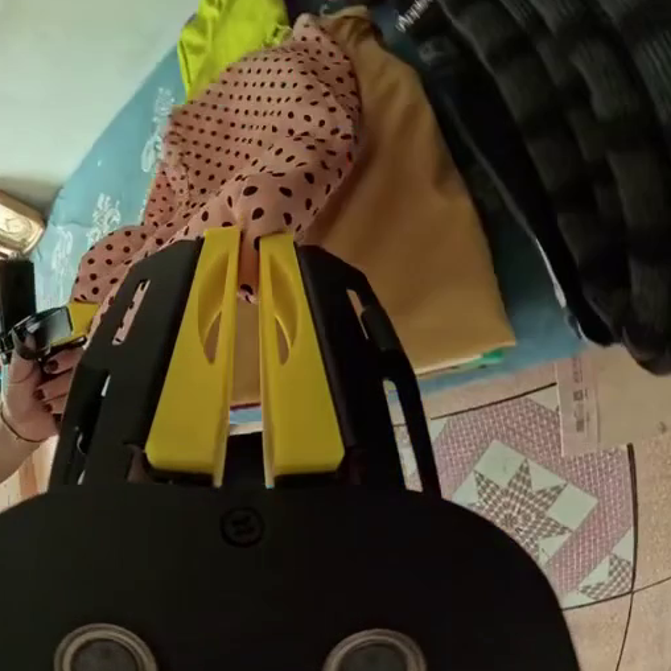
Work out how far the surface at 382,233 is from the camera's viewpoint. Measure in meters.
0.377 m.
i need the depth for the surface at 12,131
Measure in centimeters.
101.0 cm.
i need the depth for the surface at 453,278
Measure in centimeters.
36.7 cm.
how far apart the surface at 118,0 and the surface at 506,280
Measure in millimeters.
1345 mm.
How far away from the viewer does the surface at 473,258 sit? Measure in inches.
14.4 in.
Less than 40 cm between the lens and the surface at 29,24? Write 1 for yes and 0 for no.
0
